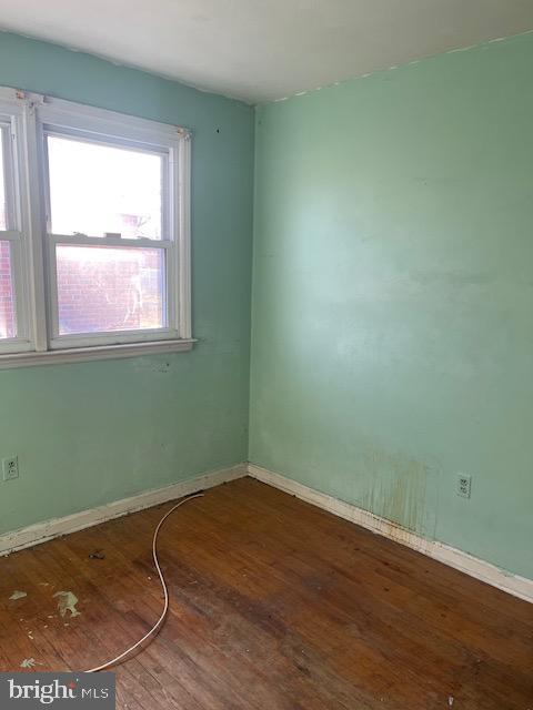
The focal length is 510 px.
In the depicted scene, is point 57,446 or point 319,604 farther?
point 57,446

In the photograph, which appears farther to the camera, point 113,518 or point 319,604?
point 113,518

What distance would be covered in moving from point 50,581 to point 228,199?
235cm

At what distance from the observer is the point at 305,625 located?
212 cm

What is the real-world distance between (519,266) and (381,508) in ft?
4.87

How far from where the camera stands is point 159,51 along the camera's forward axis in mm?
2426

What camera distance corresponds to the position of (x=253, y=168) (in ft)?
10.9

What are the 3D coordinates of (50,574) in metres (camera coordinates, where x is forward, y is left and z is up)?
(2.39, 1.02, -1.04)

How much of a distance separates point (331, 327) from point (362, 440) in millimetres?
685

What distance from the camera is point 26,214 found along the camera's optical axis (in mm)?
2416

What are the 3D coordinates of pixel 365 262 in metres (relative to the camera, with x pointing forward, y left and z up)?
(2.79, -0.55, 0.51)

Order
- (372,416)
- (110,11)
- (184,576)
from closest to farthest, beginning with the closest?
(110,11), (184,576), (372,416)

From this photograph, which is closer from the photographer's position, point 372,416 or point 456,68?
point 456,68

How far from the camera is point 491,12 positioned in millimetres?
1952

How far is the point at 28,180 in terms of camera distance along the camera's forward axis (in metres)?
2.39

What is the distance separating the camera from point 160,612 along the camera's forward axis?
2.16m

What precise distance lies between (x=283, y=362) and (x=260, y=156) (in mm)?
1343

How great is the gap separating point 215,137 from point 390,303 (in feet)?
4.88

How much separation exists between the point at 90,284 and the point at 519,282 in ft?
6.94

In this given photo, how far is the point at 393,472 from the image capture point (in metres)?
2.79

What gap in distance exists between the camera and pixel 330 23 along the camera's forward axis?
2.08 meters

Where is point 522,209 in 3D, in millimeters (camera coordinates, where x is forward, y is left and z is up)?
(2193, -1109, 633)

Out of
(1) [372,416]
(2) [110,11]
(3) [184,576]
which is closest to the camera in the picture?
(2) [110,11]
